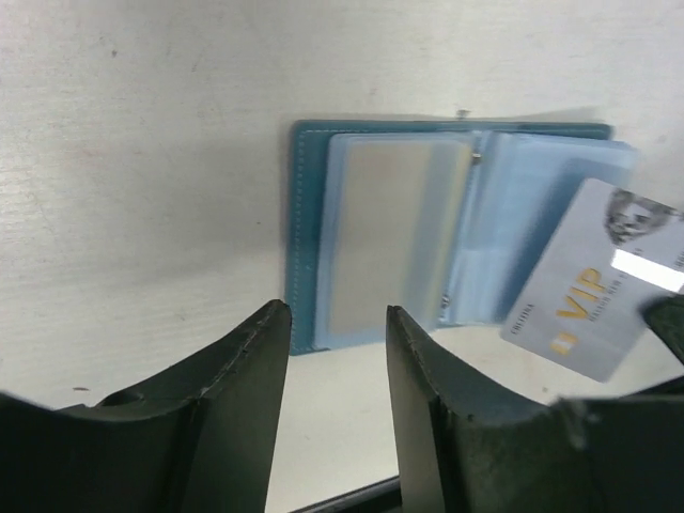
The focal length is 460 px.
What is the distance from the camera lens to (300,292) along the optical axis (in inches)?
7.65

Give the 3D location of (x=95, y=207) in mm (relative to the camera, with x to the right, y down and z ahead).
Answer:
(-81, -16, 153)

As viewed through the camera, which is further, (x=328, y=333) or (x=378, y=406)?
(x=378, y=406)

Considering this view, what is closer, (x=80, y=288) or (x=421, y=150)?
(x=80, y=288)

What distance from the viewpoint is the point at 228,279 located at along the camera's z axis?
0.601ft

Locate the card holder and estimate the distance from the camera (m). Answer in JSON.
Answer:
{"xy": [305, 234], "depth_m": 0.185}

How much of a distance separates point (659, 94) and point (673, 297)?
0.347 ft

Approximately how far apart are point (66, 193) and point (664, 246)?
221 millimetres

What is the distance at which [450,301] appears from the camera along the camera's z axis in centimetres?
22.3

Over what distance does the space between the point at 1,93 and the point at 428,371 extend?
137mm

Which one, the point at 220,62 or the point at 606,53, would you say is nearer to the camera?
the point at 220,62

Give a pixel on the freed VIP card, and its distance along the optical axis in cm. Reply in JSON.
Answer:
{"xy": [601, 282], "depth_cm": 19.8}

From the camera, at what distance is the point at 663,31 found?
0.684ft

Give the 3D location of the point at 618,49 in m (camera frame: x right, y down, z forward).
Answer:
(0.124, -0.093, 0.204)

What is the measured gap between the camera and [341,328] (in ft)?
0.679

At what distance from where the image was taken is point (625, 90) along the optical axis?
0.216 meters

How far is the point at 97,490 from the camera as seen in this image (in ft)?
0.152

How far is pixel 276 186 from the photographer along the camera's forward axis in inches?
6.80

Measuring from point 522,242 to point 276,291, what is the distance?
115 mm
